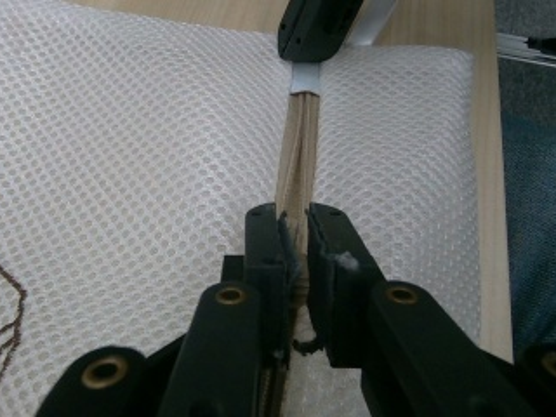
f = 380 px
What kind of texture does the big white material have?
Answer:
It has a mesh texture with a repeating pattern of small holes.
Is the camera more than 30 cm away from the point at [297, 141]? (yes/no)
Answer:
no
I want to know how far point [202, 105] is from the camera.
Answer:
15.4 cm
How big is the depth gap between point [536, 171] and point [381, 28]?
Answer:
2.8 cm
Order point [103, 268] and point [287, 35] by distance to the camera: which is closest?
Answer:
point [103, 268]
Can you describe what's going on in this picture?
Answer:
Black gripper jaws are closed around a tan strip on white mesh material lying on a light wood surface, with another dark device at the strip's far end.
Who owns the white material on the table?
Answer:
Can't tell from the photo.
